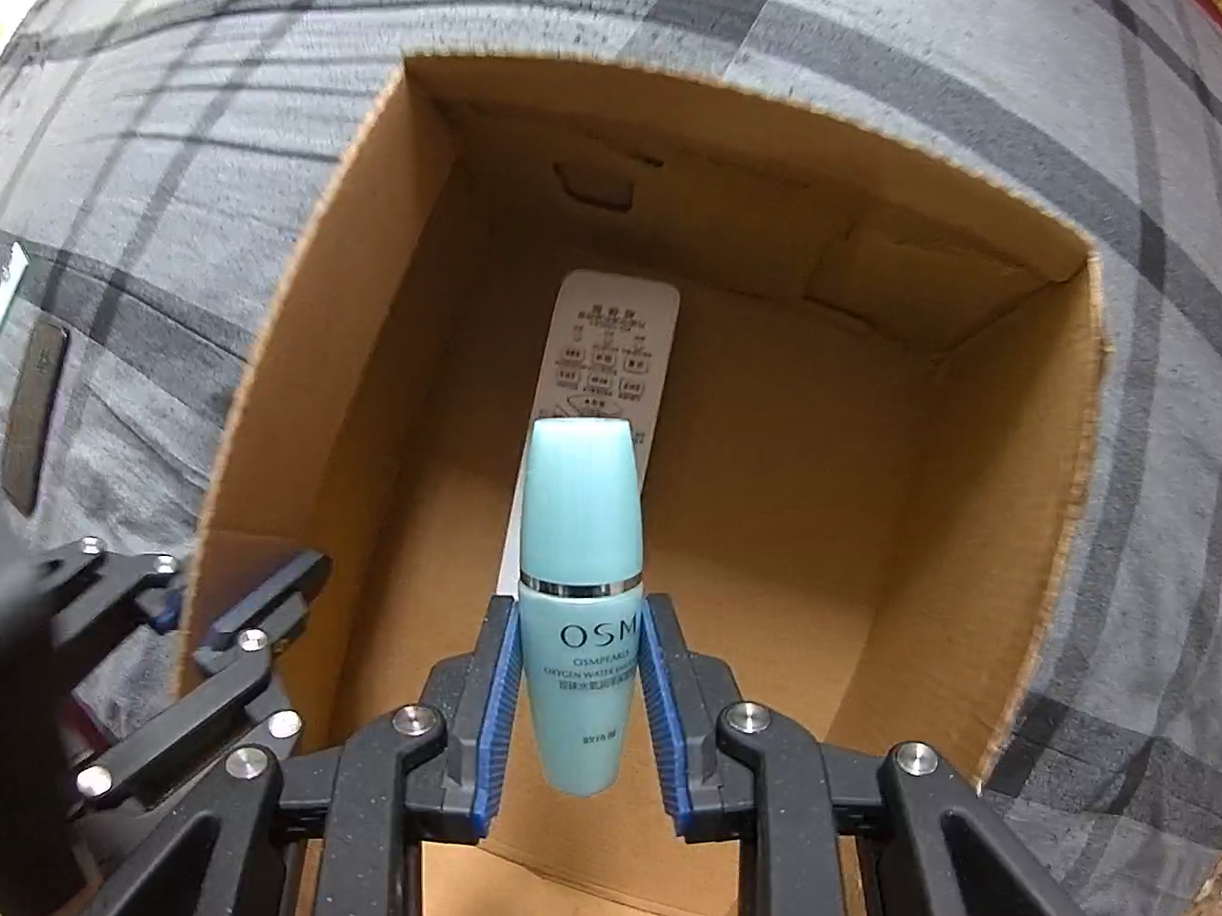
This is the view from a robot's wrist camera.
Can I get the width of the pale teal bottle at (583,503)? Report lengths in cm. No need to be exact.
That'd be about 2 centimetres.

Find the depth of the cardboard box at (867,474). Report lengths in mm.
About 210 millimetres from the camera.

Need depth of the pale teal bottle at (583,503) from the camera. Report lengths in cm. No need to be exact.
Around 10 centimetres.

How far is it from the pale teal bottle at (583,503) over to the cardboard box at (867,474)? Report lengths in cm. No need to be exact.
Roughly 16 centimetres.

